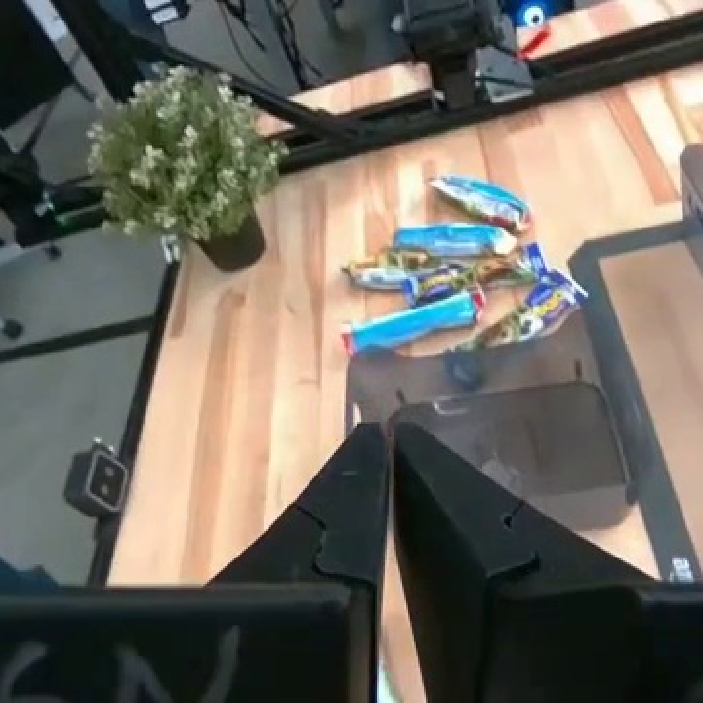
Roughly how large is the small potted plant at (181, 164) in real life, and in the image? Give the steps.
True size ≈ 17.3 cm
Endpoints: (93, 146), (273, 183)
Size in the image = sqrt((273 - 93)^2 + (183 - 146)^2) = 184 px
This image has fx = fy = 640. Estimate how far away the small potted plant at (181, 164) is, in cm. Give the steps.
Depth = focal length * true size / size in the image = 640 * 17.3 / 184 = 60.2 cm
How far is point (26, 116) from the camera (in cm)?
324.4
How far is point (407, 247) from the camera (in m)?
0.634
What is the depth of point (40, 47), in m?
3.149
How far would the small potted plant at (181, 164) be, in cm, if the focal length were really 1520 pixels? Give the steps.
Depth = focal length * true size / size in the image = 1520 * 17.3 / 184 = 142.9 cm
